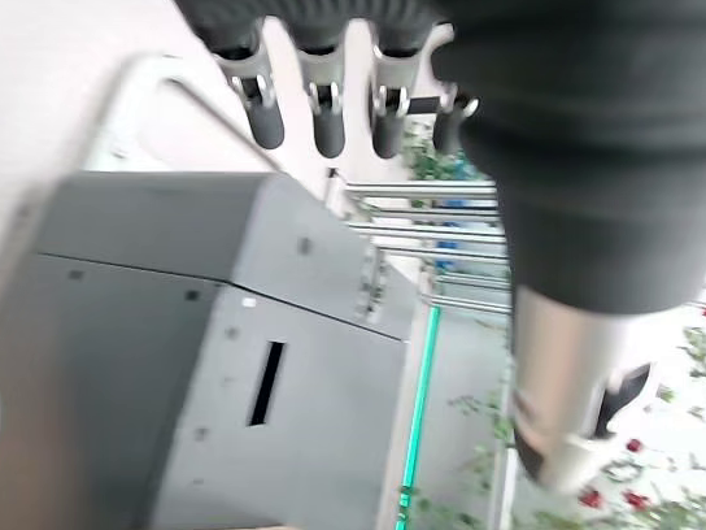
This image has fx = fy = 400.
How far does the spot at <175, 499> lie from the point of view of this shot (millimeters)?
355
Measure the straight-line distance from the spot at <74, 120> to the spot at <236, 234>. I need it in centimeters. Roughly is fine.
43
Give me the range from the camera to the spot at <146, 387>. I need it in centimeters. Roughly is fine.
40
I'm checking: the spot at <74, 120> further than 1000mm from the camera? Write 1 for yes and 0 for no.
0
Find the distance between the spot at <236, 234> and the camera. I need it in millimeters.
432
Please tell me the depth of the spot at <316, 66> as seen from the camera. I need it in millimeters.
144
